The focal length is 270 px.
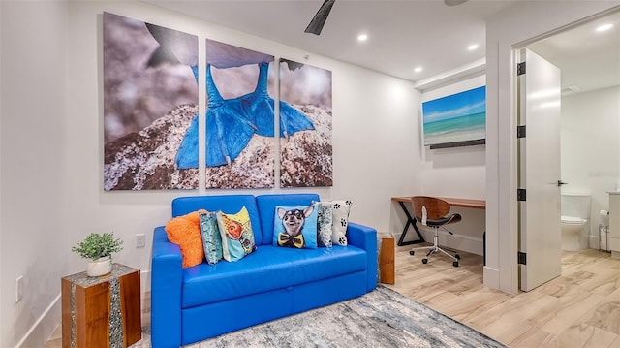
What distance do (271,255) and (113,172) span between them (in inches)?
59.0

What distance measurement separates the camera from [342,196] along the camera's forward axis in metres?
3.59

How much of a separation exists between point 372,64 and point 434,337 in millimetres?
3251

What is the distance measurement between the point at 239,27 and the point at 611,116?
5308mm

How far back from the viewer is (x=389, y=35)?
2982 millimetres

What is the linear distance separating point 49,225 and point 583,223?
6.01 m

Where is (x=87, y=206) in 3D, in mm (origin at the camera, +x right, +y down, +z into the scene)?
(-1820, 270, 2219)

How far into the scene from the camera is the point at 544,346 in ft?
5.59

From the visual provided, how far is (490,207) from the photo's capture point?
2.63 meters

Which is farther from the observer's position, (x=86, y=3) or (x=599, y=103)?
(x=599, y=103)

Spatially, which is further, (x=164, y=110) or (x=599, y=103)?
(x=599, y=103)

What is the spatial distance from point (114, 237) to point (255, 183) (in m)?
1.31

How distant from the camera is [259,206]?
2672mm

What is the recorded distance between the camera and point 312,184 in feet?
10.8

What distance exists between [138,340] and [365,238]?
5.94 ft

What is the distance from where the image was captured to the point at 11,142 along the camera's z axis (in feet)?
4.69

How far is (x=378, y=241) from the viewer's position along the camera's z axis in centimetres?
264

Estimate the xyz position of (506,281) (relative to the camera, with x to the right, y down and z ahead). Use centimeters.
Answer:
(181, 99, 250)

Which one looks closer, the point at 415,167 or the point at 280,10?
the point at 280,10

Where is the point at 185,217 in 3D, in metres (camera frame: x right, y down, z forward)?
(-0.95, 0.33, 2.07)

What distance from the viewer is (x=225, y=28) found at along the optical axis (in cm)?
279
